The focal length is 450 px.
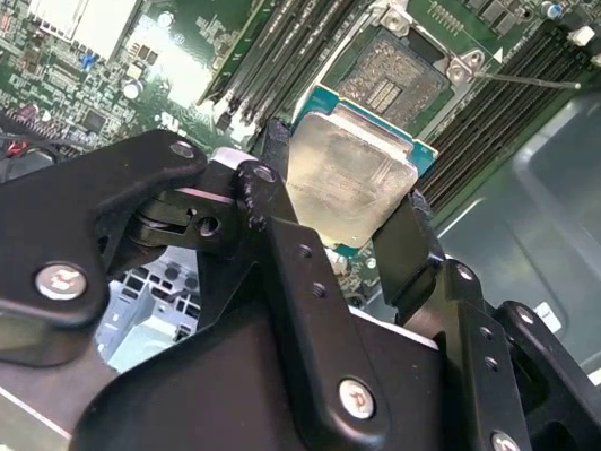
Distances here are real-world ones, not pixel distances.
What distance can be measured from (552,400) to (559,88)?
21.5 cm

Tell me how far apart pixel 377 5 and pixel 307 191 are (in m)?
0.137

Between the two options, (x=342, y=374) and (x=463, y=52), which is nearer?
(x=342, y=374)

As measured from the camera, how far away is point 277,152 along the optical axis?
131 mm

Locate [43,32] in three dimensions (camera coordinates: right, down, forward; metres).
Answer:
(-0.139, -0.105, 0.240)

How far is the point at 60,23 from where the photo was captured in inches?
9.07

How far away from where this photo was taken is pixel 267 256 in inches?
3.35

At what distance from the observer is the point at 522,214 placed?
0.813ft

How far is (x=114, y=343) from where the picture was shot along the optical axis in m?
0.272

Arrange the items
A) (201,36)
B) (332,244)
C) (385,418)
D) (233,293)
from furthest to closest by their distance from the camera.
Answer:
(201,36) → (332,244) → (233,293) → (385,418)

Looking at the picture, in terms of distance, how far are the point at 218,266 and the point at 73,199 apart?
0.040 m

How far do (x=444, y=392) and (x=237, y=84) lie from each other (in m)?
0.210

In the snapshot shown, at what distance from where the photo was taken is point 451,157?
0.272 m

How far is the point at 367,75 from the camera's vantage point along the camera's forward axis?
0.246 metres

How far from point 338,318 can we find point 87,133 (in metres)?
0.251

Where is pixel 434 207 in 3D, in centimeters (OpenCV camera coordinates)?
(8.9, -1.2, 29.5)

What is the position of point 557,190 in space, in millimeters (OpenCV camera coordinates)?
(138, -19, 235)

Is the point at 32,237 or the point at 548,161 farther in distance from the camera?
the point at 548,161

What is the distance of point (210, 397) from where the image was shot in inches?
2.39

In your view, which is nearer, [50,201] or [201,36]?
[50,201]

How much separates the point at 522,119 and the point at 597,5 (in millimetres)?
67

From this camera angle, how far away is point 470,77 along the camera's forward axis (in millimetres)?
245

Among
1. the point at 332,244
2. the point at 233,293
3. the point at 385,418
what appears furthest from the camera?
the point at 332,244
